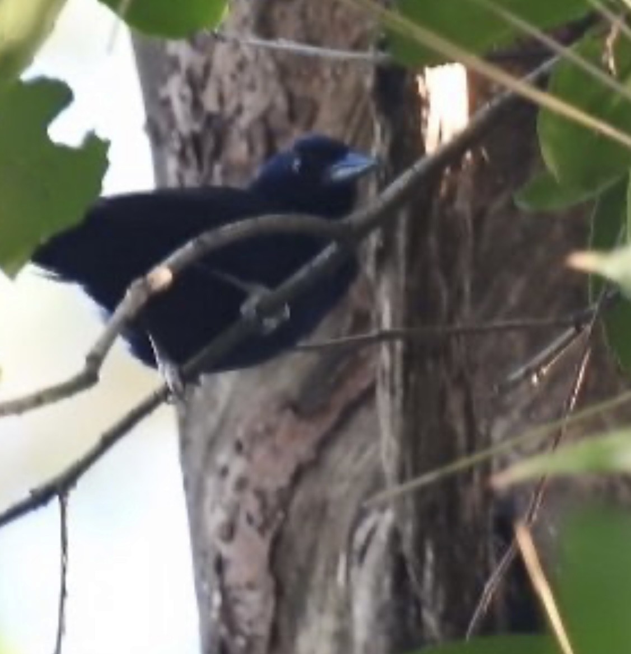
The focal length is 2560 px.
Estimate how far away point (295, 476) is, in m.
1.040
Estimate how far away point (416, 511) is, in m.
0.741
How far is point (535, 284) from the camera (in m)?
0.974
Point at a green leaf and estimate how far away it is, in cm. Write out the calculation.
Position in the image: (549, 194)
Edges: (515, 194), (597, 193)
Span in the image = √((597 - 515)² + (194 - 193)²) = 82 px
Real span ≈ 2.3 cm
Depth = focal length · real span / span in the image = 2560 · 2.3 / 82 = 71.8 cm
